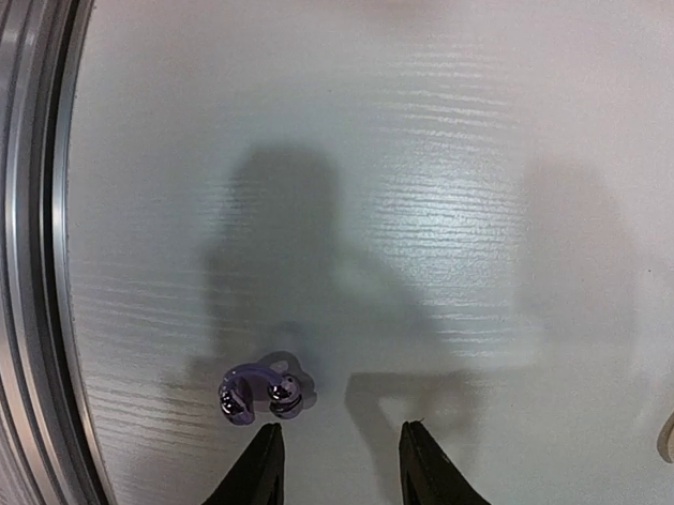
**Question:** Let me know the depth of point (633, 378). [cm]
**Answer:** 12.1

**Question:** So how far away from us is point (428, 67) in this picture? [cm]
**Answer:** 11.7

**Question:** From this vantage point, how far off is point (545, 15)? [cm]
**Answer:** 11.0

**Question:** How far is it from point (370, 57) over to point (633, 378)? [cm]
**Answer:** 17.7

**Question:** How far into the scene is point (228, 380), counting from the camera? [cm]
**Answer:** 12.0

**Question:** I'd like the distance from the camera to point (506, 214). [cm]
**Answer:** 12.0

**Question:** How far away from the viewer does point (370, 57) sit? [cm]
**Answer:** 11.8

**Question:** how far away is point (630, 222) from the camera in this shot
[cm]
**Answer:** 11.5

